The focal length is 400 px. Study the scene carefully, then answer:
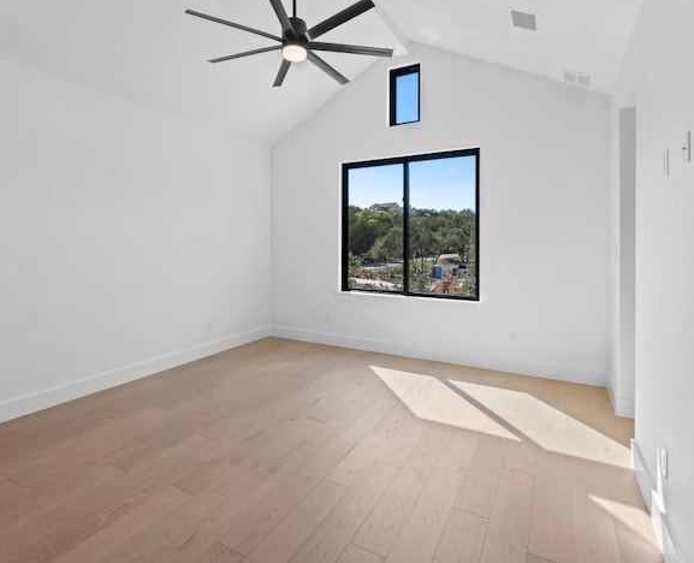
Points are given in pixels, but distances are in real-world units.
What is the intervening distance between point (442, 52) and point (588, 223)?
239 cm

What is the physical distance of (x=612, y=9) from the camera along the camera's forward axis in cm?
228

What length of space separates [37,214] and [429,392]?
3617 millimetres

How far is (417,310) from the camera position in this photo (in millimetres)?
4616

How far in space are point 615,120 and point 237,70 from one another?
351 centimetres

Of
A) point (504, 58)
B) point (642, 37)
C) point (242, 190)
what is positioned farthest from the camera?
point (242, 190)

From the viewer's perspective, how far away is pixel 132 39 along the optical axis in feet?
10.6

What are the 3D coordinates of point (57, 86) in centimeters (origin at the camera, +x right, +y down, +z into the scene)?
(-240, -162, 332)

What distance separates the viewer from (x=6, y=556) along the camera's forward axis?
1.77 metres

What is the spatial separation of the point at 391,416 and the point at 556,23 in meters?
3.06

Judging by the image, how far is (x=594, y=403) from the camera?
10.9ft

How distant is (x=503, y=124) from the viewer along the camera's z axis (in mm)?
4019

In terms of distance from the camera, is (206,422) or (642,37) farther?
(206,422)

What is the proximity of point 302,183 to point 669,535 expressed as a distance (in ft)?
15.9

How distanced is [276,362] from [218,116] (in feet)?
9.52

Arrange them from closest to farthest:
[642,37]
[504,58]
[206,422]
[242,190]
1. [642,37]
2. [206,422]
3. [504,58]
4. [242,190]

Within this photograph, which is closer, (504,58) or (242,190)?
(504,58)

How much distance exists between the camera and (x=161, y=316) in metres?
4.27

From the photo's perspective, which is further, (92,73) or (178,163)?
(178,163)

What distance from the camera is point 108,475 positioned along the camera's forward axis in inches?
93.8

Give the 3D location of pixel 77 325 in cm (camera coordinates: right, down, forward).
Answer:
(-237, 39, 354)

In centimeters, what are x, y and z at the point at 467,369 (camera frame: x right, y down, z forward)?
(128, 94, 418)

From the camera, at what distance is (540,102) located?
150 inches
